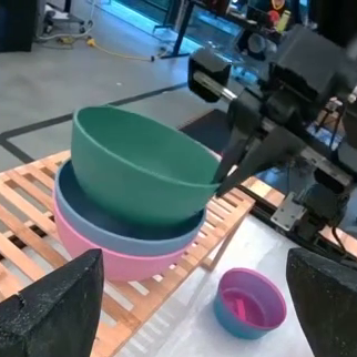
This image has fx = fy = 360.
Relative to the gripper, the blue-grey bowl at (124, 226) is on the left.
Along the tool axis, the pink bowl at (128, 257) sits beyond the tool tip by 19 centimeters.
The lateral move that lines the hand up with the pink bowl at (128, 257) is 4 centimeters to the left.
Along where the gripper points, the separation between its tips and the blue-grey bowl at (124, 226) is 20 centimeters.
